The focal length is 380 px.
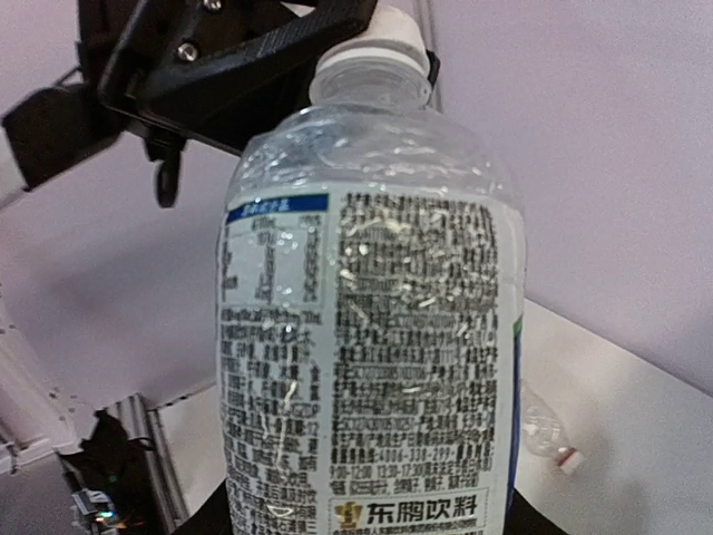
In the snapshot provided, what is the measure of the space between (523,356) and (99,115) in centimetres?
63.5

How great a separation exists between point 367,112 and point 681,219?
1.901 feet

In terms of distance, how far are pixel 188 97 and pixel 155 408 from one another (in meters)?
0.674

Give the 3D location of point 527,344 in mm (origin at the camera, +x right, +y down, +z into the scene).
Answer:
(292, 135, 604)

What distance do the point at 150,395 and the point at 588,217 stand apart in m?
0.847

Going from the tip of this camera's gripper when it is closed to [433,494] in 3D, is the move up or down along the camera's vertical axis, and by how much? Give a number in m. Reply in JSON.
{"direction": "up", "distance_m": 0.019}

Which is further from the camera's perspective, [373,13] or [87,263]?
[87,263]

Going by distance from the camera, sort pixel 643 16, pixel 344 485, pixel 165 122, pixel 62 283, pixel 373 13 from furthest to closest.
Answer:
1. pixel 62 283
2. pixel 643 16
3. pixel 165 122
4. pixel 373 13
5. pixel 344 485

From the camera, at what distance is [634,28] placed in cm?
36.0

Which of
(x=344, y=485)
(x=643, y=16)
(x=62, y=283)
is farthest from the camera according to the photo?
(x=62, y=283)

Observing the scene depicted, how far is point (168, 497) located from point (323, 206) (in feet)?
1.805

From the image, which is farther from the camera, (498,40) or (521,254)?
(498,40)

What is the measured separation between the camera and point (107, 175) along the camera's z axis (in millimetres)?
466

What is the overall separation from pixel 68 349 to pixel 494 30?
0.927m

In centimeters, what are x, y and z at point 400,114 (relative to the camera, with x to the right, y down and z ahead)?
(0.8, -2.8, 6.6)

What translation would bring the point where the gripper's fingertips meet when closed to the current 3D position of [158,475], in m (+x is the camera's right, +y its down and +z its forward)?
(-0.293, 0.252, 0.352)

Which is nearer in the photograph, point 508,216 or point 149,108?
point 508,216

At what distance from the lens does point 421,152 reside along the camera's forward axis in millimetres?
60

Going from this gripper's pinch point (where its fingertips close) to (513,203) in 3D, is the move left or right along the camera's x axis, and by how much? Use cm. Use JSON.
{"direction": "right", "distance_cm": 2.6}

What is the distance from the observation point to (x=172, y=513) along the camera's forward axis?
39.1 cm

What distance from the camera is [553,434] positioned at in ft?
1.317

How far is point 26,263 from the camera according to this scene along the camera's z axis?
16.81 inches

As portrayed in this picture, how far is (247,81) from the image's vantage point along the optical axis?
95mm

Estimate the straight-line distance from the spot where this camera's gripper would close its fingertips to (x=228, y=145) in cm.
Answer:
11.9

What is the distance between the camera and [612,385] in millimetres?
485

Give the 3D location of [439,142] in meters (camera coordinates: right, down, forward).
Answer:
(0.014, -0.021, 0.062)

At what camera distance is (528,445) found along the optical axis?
42.1cm
